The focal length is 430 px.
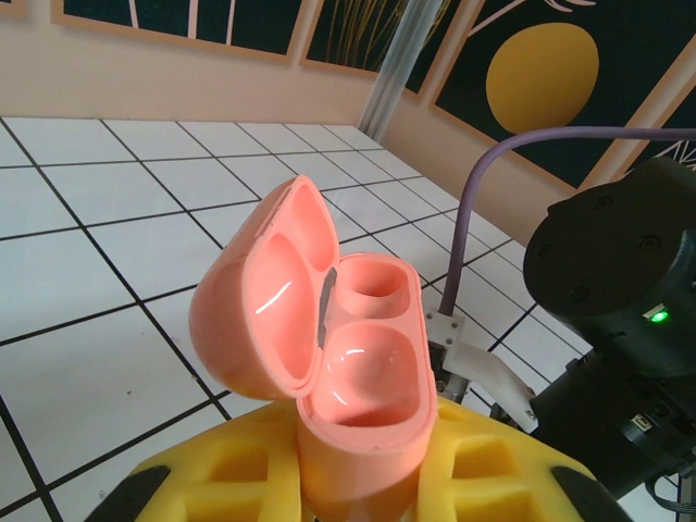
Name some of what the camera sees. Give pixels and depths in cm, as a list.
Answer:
- salmon-pink charging case (363,358): 7.6 cm

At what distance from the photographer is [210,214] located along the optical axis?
452 mm

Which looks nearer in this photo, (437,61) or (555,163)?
(555,163)

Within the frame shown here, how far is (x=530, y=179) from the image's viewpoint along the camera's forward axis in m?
0.75

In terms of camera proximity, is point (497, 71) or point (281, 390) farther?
point (497, 71)

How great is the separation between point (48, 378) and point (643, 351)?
0.31 meters

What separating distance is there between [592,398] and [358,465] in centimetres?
18.2

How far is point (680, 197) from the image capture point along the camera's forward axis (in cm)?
14.2

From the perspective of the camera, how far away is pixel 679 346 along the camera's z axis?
0.15 meters

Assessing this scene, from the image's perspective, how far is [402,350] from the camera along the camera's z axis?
2.89 inches

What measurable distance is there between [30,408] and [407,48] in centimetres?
82.1

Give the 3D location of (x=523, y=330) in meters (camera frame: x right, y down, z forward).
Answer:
(0.211, 0.079, 0.508)

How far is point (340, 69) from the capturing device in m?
0.77

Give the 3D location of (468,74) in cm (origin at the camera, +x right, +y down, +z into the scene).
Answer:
(22.4, -34.6, 78.2)

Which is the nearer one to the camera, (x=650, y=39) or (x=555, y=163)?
(x=650, y=39)

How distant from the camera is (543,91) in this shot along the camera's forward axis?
71.3 cm

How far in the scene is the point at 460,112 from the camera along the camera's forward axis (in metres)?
0.81

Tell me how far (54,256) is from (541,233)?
34.2 cm
